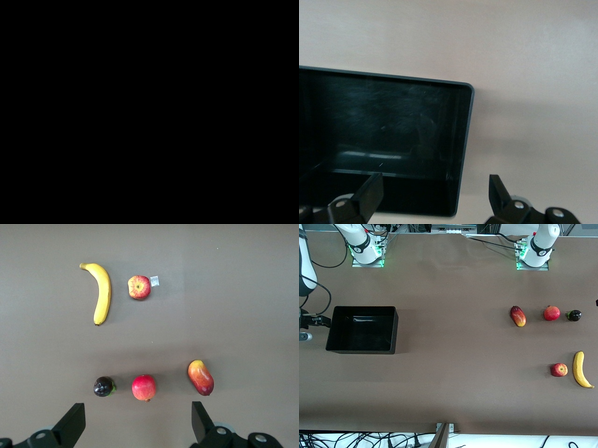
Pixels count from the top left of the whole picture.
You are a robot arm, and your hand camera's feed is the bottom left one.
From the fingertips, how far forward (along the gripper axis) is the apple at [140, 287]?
Around 36.2 centimeters to go.
